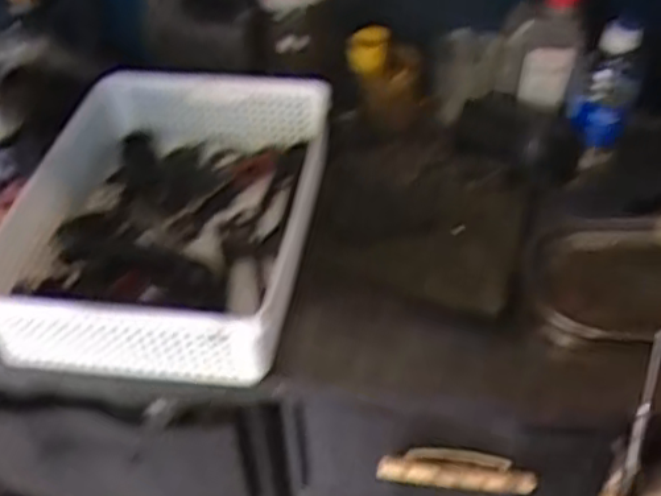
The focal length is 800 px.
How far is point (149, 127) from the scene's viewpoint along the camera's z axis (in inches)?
33.23

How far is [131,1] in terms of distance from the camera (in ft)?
2.82

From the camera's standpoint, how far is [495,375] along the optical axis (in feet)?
2.25

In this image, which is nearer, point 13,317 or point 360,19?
point 13,317

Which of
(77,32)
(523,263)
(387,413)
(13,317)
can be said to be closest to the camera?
(13,317)

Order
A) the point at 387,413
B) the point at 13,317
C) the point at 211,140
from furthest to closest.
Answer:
the point at 211,140
the point at 387,413
the point at 13,317

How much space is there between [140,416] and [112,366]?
98mm

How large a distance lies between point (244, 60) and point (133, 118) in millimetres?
132

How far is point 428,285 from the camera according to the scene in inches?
29.28

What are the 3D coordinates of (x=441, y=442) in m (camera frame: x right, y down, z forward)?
(0.102, 0.179, 0.733)

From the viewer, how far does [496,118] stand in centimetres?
84.2

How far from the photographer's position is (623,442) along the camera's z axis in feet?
2.15

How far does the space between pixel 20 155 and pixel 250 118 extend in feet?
0.78

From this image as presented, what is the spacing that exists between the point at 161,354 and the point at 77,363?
7.6 centimetres

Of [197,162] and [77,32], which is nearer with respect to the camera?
[197,162]

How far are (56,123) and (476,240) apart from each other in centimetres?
44.8

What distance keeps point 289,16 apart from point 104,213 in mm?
268

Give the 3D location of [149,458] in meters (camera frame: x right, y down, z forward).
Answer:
(-0.166, 0.193, 0.732)

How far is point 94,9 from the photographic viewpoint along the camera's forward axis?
3.022 ft

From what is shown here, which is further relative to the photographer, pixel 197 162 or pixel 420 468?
pixel 197 162

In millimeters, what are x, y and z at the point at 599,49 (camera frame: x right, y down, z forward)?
(269, -198, 796)

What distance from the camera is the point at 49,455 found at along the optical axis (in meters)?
0.80

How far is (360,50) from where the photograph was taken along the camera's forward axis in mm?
854
